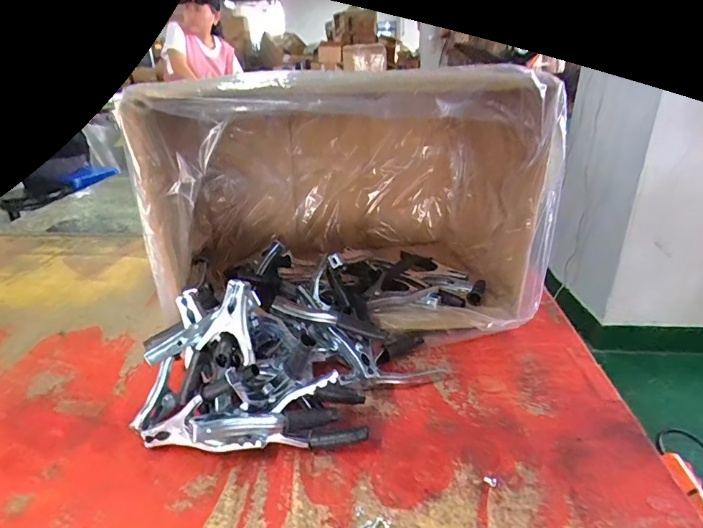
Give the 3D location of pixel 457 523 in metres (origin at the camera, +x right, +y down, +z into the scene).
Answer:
(0.094, 0.231, 0.392)

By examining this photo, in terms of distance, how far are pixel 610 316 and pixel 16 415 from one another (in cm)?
185.2

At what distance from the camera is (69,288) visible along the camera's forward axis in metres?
0.800

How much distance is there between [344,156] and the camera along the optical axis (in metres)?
0.827

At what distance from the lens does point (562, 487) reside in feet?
1.378

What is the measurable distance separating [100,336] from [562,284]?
1885 millimetres

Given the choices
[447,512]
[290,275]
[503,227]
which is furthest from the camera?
[290,275]

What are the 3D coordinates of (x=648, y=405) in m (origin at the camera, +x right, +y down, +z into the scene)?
(1.057, 0.505, 1.569)

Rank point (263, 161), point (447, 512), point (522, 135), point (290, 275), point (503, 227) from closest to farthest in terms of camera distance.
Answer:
point (447, 512) → point (522, 135) → point (503, 227) → point (290, 275) → point (263, 161)

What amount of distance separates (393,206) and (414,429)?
0.511 meters

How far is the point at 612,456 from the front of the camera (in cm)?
45.0

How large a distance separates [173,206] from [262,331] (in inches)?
7.14

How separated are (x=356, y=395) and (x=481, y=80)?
1.255 feet

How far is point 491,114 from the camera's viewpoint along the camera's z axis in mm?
568

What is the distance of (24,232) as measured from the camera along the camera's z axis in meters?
1.078

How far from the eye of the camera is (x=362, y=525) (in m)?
0.389

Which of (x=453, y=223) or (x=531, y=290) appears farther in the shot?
(x=453, y=223)

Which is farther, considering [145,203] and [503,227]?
[503,227]

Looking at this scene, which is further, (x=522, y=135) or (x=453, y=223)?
(x=453, y=223)

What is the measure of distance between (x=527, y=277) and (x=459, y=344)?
0.438 ft

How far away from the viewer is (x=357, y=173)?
0.859 metres

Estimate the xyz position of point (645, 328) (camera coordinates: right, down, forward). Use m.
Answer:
(1.166, 0.255, 1.747)

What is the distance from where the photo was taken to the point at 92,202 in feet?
4.274
